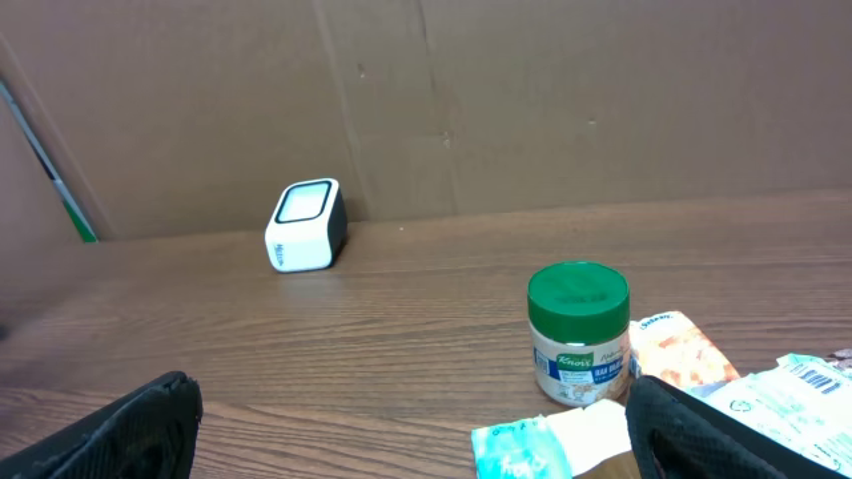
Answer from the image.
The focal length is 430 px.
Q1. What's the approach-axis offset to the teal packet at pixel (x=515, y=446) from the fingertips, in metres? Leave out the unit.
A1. 0.105

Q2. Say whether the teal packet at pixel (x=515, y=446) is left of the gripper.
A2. no

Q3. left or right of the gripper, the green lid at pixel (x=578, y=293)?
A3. right

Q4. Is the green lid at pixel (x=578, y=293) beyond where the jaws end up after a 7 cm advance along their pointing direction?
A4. yes

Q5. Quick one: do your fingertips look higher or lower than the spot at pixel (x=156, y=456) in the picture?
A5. higher

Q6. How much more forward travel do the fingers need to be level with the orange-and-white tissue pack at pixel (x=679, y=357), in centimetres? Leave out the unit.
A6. 16.2

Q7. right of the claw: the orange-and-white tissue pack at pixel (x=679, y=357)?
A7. yes

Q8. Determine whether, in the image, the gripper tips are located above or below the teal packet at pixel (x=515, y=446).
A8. above

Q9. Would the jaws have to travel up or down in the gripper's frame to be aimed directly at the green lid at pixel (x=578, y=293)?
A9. down

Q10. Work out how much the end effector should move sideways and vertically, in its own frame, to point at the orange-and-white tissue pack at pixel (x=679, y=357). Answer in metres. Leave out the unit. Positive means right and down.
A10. 0.174, 0.125

